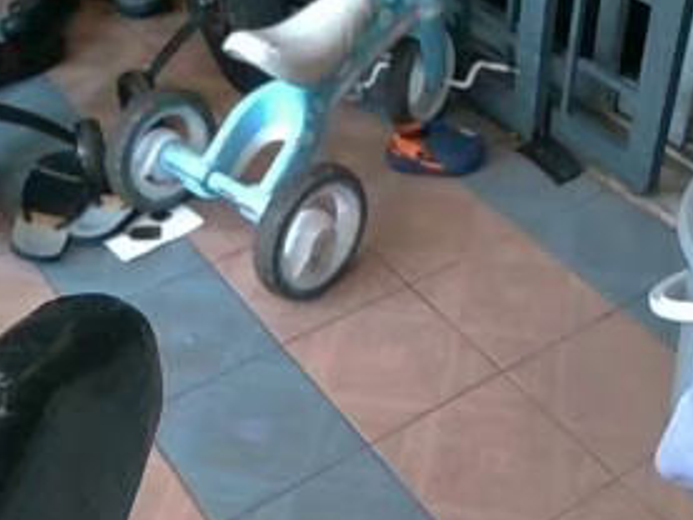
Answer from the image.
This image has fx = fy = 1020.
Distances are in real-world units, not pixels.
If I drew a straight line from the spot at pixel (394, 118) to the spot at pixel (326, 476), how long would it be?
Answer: ~63 centimeters.
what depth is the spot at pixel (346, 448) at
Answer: ~114 centimeters.
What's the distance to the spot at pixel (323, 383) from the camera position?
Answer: ~121 centimeters.
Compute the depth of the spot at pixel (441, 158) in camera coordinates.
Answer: ~149 centimeters.
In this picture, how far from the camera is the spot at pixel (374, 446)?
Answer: ~114 centimeters.
